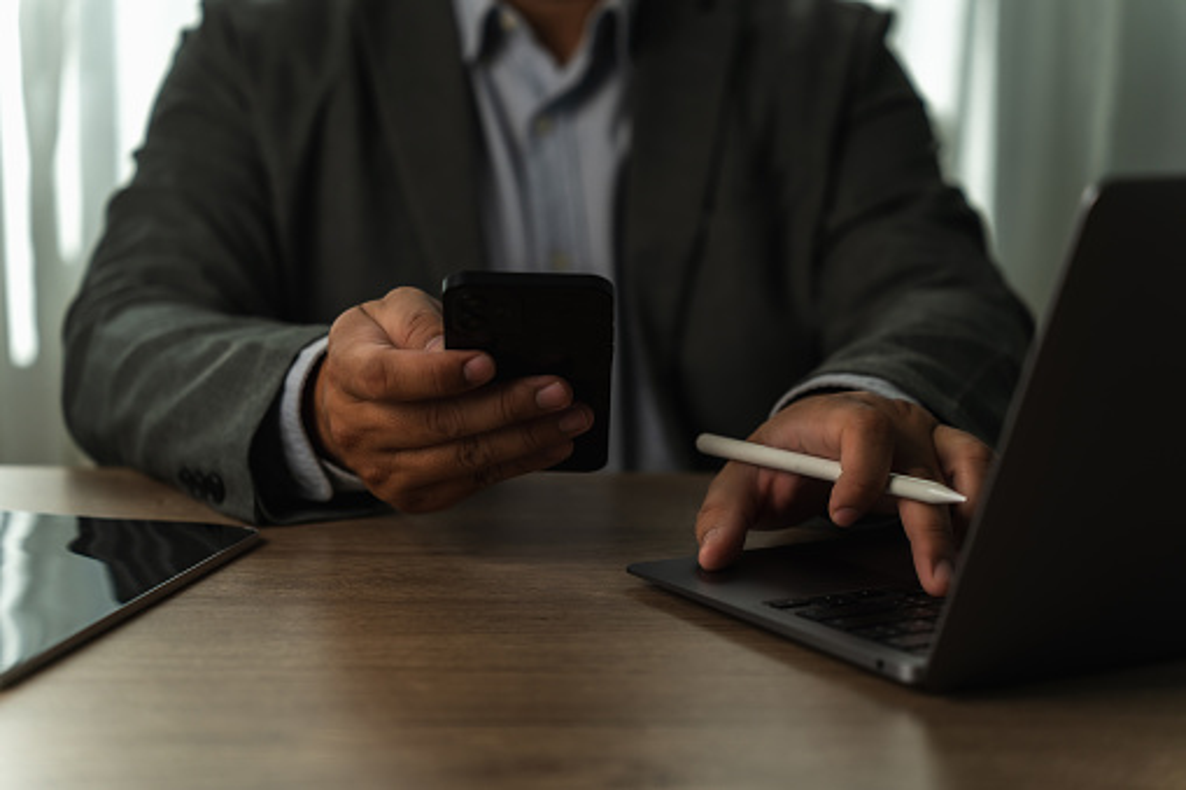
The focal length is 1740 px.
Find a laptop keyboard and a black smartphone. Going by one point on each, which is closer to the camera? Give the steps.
Laptop keyboard: pixel (874, 614), depth ≈ 68.6 cm
Black smartphone: pixel (541, 339), depth ≈ 77.3 cm
Compare the depths: 68.6 < 77.3
Closer: laptop keyboard
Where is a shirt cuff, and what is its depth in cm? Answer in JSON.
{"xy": [301, 441], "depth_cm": 90.4}
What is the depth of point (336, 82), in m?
1.32
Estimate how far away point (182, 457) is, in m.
0.94
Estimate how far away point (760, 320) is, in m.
1.34
